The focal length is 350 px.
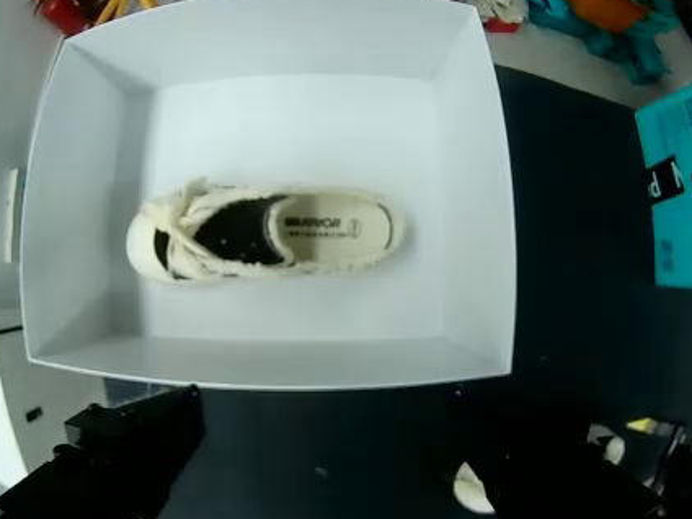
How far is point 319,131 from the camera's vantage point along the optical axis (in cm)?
34.8

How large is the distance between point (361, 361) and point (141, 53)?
0.36m

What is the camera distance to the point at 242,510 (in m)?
0.33

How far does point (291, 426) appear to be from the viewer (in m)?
0.33

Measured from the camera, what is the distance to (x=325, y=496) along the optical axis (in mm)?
334

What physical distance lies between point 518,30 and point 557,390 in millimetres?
1660

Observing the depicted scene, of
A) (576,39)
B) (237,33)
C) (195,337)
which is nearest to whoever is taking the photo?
(237,33)

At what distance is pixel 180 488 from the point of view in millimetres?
321

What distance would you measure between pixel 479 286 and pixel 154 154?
1.177 ft

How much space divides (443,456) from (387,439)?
7.5 centimetres

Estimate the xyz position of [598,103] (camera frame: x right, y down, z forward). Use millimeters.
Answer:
(385, -241, 381)

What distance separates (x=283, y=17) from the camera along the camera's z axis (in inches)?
9.61

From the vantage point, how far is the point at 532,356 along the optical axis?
0.36 metres

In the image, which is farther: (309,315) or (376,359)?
(309,315)

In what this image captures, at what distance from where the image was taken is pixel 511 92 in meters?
0.37

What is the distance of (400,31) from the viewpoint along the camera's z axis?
10.58 inches

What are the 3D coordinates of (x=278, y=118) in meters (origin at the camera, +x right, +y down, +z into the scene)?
(-0.071, -0.153, 0.345)

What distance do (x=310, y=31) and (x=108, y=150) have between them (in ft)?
0.83

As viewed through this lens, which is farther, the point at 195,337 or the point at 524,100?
the point at 524,100

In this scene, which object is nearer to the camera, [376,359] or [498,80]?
[376,359]

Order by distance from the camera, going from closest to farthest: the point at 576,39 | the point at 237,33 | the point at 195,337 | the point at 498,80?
the point at 237,33, the point at 195,337, the point at 498,80, the point at 576,39

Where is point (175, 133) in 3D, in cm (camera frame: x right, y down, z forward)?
(-19.0, -14.5, 33.6)

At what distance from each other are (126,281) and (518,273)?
1.444ft
